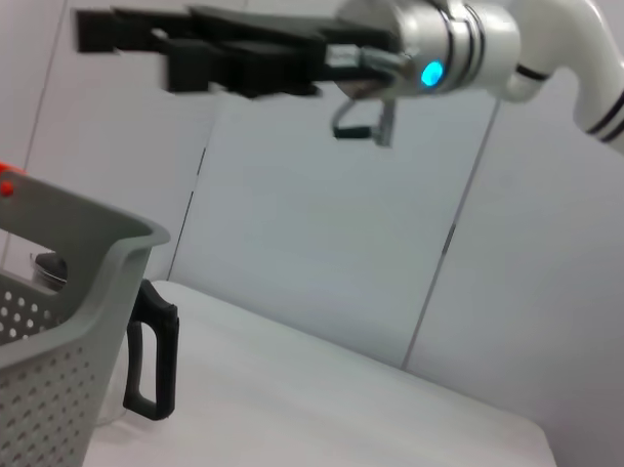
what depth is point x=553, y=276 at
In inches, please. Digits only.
33.7

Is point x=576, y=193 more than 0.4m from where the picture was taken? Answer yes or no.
yes

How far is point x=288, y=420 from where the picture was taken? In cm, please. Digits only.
62.7

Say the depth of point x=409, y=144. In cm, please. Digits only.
88.8

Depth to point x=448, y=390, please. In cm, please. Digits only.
88.7

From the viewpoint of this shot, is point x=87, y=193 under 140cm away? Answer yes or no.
yes

